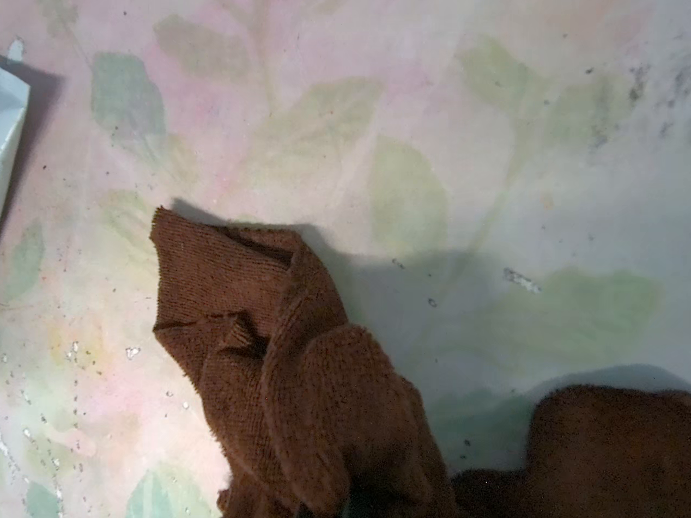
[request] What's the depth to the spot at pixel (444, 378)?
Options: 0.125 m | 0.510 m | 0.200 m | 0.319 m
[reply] 0.125 m
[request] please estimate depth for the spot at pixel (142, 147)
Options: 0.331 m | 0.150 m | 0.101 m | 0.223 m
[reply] 0.150 m
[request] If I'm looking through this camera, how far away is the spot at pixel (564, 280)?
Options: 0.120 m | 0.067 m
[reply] 0.120 m
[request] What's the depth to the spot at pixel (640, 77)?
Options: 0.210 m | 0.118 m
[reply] 0.118 m
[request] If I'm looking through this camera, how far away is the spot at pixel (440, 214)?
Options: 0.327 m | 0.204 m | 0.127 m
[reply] 0.127 m
